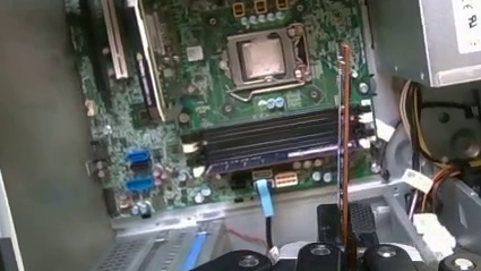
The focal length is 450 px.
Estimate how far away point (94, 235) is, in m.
0.362
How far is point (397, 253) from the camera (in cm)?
12.0
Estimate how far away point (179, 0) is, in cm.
37.7
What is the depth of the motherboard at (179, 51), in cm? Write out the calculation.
Actual size ≈ 24.4 cm
Opposite edges: (77, 67), (361, 23)
Size in pixels = √((361 − 77)² + (67 − 23)²) = 287 px
Distance from the camera = focal length × actual size ÷ size in pixels = 450 × 24.4 ÷ 287 = 38.3 cm
